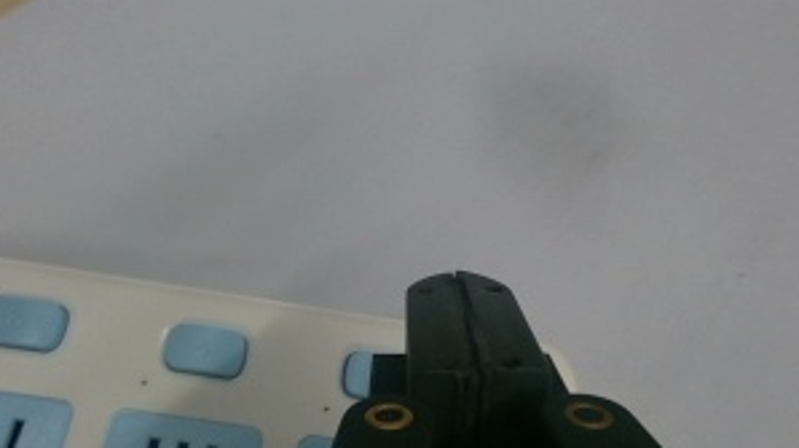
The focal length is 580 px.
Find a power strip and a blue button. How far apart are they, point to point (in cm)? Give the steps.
Power strip: at (63, 395), depth ~ 13.0 cm
Blue button: at (22, 323), depth ~ 13.3 cm
Gap across the image ~ 2.0 cm
Depth gap = 13.3 - 13.0 = 0.3 cm
Distance = sqrt(gap across the image**2 + depth gap**2) = sqrt(2.0**2 + 0.3**2) = 2.0 cm
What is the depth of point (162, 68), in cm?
19.9
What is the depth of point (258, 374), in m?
0.138
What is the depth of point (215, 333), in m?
0.139
